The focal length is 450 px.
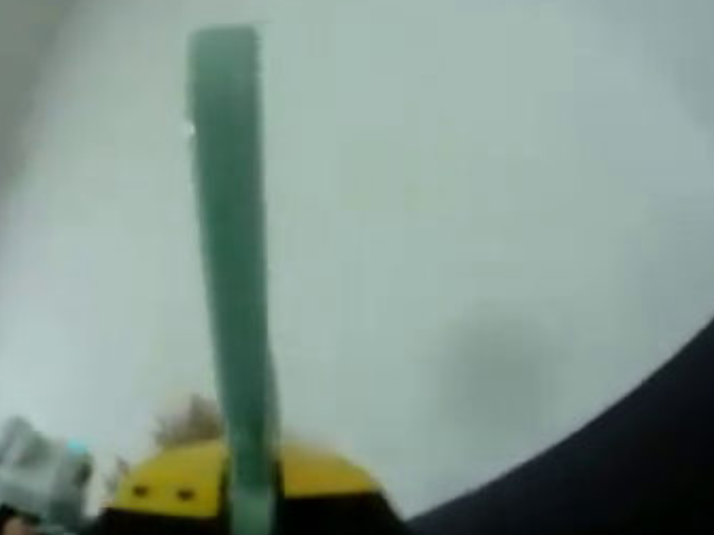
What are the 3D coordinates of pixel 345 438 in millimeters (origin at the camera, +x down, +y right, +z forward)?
(276, -9, 687)

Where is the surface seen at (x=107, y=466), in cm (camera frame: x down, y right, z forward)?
(60.2, -68.3, 105.6)

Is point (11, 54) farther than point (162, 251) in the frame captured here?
Yes

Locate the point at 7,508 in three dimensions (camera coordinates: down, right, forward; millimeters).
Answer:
(182, -229, 208)

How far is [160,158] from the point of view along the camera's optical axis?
2.858 feet

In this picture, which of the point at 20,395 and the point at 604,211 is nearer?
the point at 604,211

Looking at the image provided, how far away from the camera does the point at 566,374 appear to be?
527 millimetres

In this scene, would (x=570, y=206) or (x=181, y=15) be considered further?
(x=181, y=15)

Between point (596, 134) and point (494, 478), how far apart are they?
466mm

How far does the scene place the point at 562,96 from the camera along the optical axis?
50.7 cm

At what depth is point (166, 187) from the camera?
2.829ft

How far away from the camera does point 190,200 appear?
0.827 m

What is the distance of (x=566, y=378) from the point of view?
0.526 metres

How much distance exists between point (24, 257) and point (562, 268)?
1617mm

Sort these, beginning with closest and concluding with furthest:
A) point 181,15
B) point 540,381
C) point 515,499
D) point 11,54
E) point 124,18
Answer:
point 515,499, point 540,381, point 181,15, point 124,18, point 11,54

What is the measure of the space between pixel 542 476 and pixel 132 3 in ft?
4.352

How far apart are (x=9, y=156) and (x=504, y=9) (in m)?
1.808

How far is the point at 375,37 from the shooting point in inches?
24.50

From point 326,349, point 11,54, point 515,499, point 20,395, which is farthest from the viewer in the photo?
point 20,395

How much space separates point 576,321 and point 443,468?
279 mm

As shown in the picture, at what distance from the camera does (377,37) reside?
0.621 meters

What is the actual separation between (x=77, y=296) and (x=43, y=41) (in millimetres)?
942

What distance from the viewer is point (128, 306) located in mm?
949
